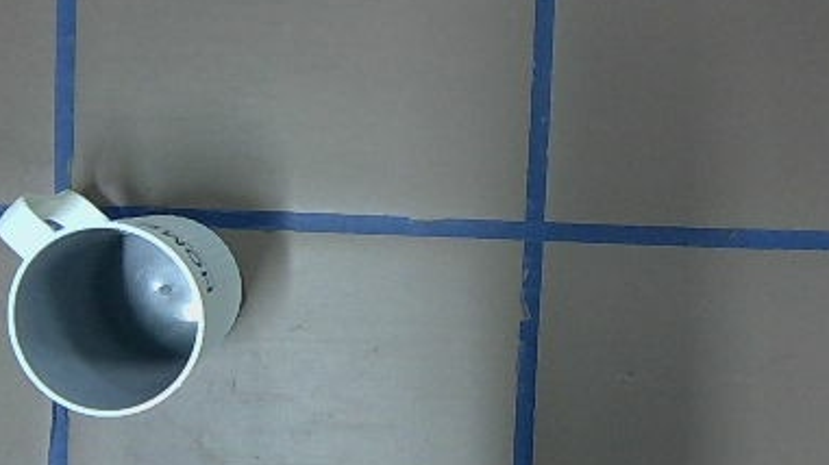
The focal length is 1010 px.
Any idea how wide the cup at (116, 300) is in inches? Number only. 4.5
